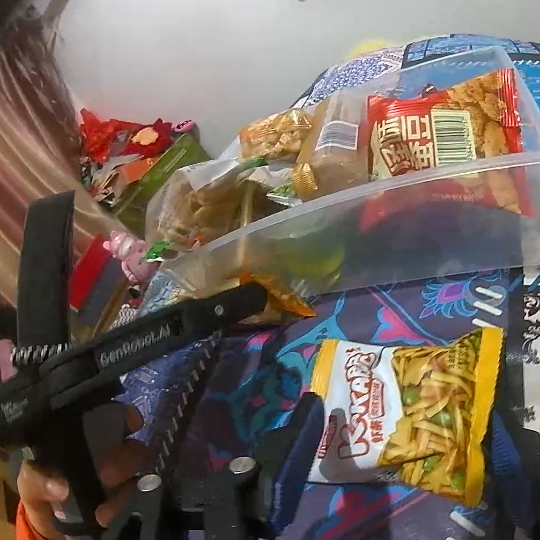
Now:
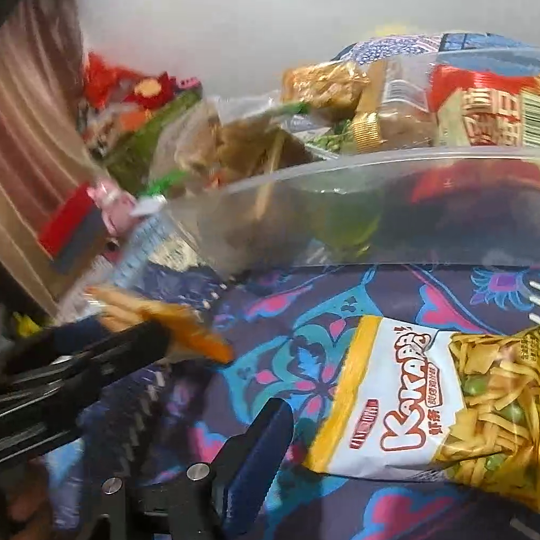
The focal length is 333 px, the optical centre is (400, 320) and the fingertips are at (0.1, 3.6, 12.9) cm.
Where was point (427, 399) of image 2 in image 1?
[370, 412]
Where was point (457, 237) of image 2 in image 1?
[413, 255]
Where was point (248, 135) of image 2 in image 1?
[220, 194]
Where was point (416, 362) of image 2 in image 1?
[361, 380]
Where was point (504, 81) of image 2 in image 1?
[415, 105]
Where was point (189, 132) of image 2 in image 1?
[168, 202]
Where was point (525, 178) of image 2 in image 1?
[447, 194]
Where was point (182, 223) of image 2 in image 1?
[182, 276]
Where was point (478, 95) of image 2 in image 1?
[389, 126]
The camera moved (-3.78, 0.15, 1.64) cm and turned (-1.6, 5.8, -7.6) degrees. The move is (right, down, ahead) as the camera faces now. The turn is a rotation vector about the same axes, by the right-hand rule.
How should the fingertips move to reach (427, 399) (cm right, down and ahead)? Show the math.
Same point in image 1: (370, 412)
Lens distortion: small
Without the rotation = (370, 412) rotated by (1.6, -5.8, 7.6) degrees = (325, 396)
Disparity in x = 325 - 427 = -102 px
Pixels from centre = 325 - 400 = -75 px
Depth = (focal length * move right - pixels from centre * move ahead) / disparity = (333 * (-3.78) - (-75) * 1.64) / (-102) = (-1258.74 - (-123)) / (-102) = -1135.74 / (-102) = 11.1 cm
Right of the camera = (x - centre x) * depth / focal length = (427 - 400) * 11.1 / 333 = 0.9 cm
Down from the camera = (y - centre y) * depth / focal length = (399 - 320) * 11.1 / 333 = 2.6 cm
Offset = (right, down, depth) - fingertips = (0.9, 2.6, 11.1) - (0.1, 3.6, 12.9) = (0.8, -1.0, -1.8) cm
Between the fingers? maybe
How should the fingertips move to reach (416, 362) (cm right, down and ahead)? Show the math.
Same point in image 1: (361, 380)
Lens distortion: small
Without the rotation = (361, 380) rotated by (1.6, -5.8, 7.6) degrees = (319, 363)
Disparity in x = 319 - 416 = -97 px
Pixels from centre = 319 - 400 = -81 px
Depth = (focal length * move right - pixels from centre * move ahead) / disparity = (333 * (-3.78) - (-81) * 1.64) / (-97) = (-1258.74 - (-132.84)) / (-97) = -1125.9 / (-97) = 11.6 cm
Right of the camera = (x - centre x) * depth / focal length = (416 - 400) * 11.6 / 333 = 0.6 cm
Down from the camera = (y - centre y) * depth / focal length = (362 - 320) * 11.6 / 333 = 1.5 cm
Offset = (right, down, depth) - fingertips = (0.6, 1.5, 11.6) - (0.1, 3.6, 12.9) = (0.5, -2.1, -1.3) cm
Between the fingers? no
